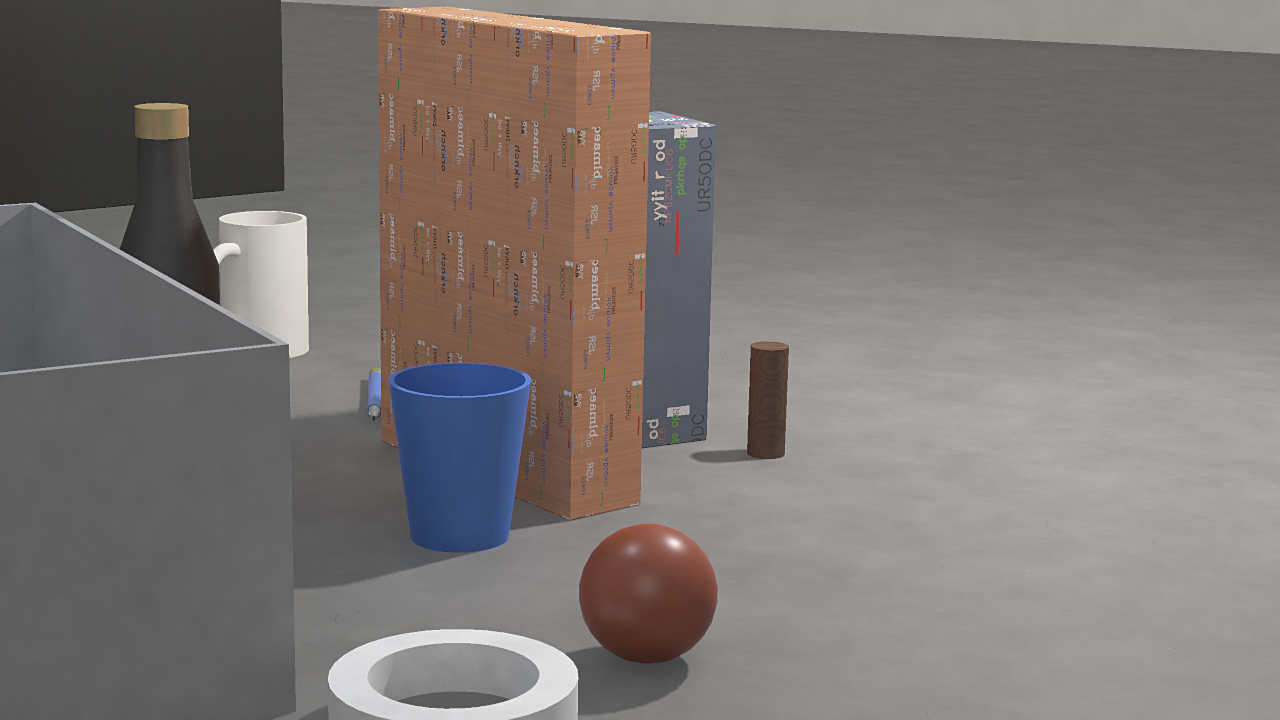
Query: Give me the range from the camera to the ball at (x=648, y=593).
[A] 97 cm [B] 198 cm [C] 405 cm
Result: [A]
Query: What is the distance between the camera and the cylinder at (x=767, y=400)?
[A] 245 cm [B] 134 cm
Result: [B]
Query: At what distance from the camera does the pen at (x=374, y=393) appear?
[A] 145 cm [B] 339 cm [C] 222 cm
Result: [A]
